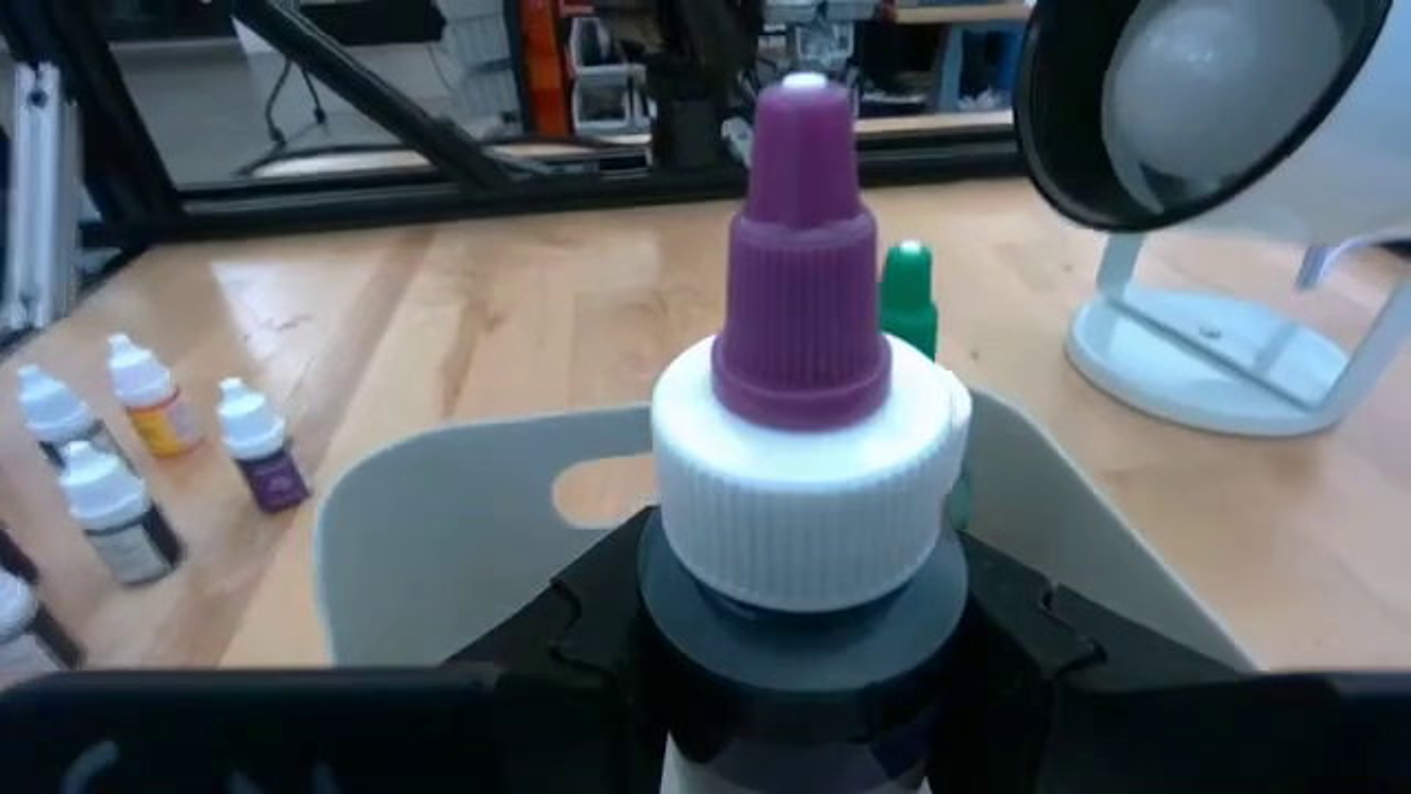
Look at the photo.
Question: How long is it, the dark food-coloring bottle at (252, 426)? No need to be exact.
Answer: Around 47 millimeters, longest side.

Question: The dark food-coloring bottle at (252, 426) and the green-tipped bottle at (909, 307): which one is nearer to the camera?
Answer: That's the green-tipped bottle.

